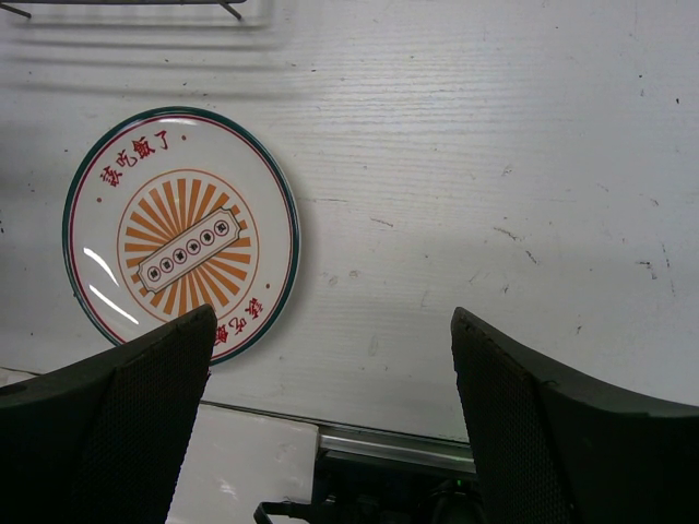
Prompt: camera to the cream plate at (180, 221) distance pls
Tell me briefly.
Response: Depth: 30.5 centimetres.

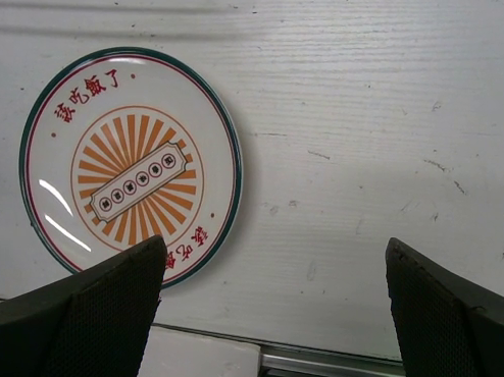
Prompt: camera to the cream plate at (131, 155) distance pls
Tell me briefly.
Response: Depth: 30.3 centimetres.

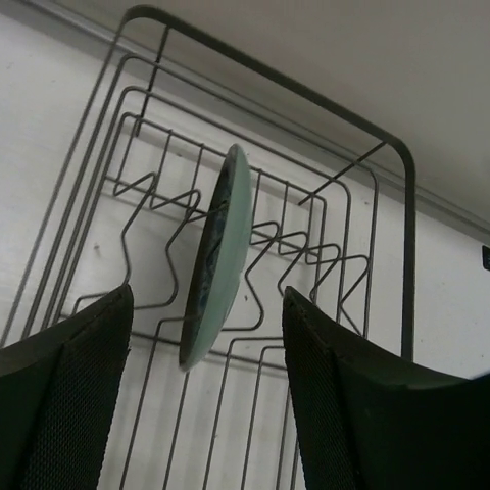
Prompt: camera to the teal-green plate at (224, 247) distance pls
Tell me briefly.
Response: Depth: 20.8 centimetres.

